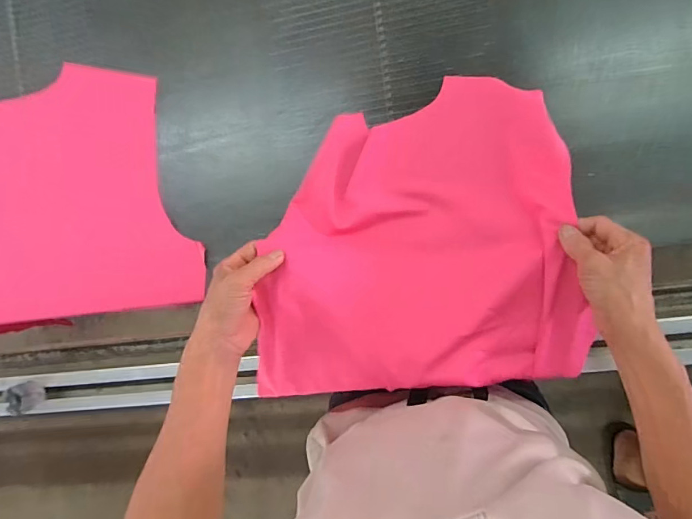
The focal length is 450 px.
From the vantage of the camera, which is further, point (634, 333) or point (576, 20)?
point (576, 20)

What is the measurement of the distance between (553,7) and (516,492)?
0.511 m

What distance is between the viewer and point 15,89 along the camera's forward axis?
0.655 metres

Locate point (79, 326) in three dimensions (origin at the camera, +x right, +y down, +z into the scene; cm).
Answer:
(-88.5, 22.2, 154.2)

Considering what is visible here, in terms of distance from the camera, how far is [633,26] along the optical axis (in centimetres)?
48.1

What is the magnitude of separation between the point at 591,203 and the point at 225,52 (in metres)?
0.490

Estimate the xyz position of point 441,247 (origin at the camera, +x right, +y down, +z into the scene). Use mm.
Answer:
(111, -14, 514)

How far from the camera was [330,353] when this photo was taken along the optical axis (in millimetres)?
512

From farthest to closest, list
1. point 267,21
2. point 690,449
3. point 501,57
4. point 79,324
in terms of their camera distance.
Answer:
1. point 79,324
2. point 267,21
3. point 501,57
4. point 690,449

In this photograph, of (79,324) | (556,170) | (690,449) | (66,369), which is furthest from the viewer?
(79,324)

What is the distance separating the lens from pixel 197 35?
59.4cm

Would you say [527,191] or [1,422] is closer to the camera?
[527,191]

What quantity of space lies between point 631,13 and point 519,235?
0.277 meters

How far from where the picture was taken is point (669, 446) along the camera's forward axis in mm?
359

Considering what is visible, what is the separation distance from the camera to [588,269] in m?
0.405

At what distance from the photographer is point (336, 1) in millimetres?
554

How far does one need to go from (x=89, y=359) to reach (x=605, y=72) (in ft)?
2.476

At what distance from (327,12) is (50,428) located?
1830 mm

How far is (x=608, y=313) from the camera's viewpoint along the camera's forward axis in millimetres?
390

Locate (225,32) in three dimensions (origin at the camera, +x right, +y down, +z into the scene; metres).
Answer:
(-0.155, -0.293, 0.586)

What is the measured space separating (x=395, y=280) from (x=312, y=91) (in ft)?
0.851

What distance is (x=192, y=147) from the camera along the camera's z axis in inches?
23.21
